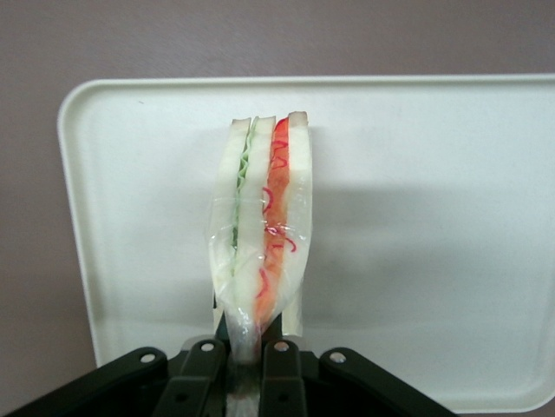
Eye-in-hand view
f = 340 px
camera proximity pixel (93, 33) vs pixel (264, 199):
pixel (264, 199)
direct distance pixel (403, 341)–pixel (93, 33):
12.7 inches
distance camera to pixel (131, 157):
9.4 inches
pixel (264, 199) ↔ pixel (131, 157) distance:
5.0 inches
